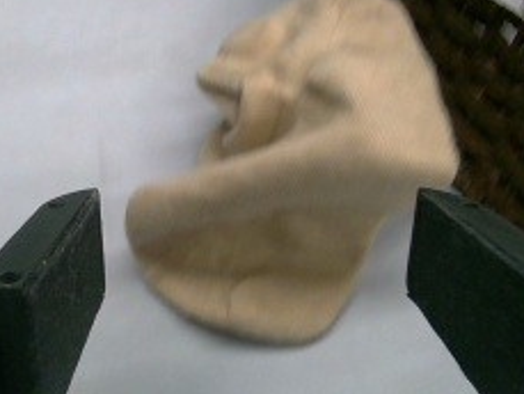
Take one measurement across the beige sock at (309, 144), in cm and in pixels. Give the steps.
Real size ≈ 11.8 cm
Edges: (176, 305), (410, 24)
Size in the image = √((410 − 176)² + (305 − 24)²) = 366 px
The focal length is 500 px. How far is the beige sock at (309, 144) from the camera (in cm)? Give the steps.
Distance from the camera = focal length × real size ÷ size in the image = 500 × 11.8 ÷ 366 = 16.1 cm
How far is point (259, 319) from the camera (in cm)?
15.3
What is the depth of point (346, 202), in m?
0.136
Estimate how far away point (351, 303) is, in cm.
16.3
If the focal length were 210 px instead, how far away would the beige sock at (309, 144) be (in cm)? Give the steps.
Distance from the camera = focal length × real size ÷ size in the image = 210 × 11.8 ÷ 366 = 6.8 cm
